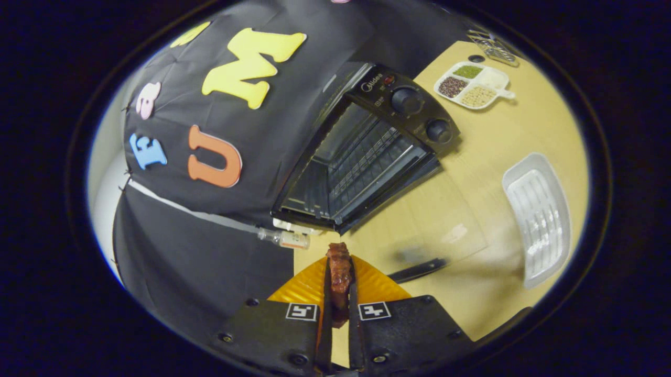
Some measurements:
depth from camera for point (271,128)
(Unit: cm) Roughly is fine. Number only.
52
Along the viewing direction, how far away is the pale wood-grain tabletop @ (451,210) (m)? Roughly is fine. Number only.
0.21
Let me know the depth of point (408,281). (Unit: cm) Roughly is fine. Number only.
22
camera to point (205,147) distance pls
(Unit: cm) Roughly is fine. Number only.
51
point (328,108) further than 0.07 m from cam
Yep.
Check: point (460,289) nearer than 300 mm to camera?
Yep.
